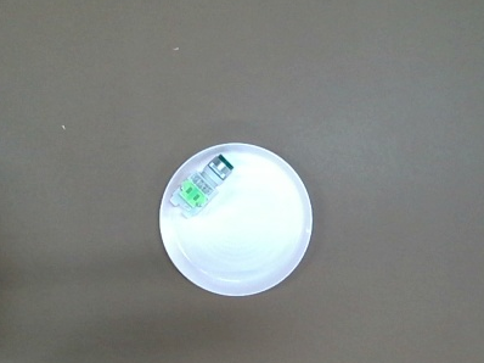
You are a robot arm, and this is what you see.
1. Find the true width of the plate at 240,247.
[A] 56.9 centimeters [B] 18.4 centimeters [C] 100.1 centimeters [D] 32.3 centimeters
[B] 18.4 centimeters
2. Need depth of the plate at 240,247 from the camera.
[A] 58.6 centimeters [B] 93.3 centimeters
[A] 58.6 centimeters
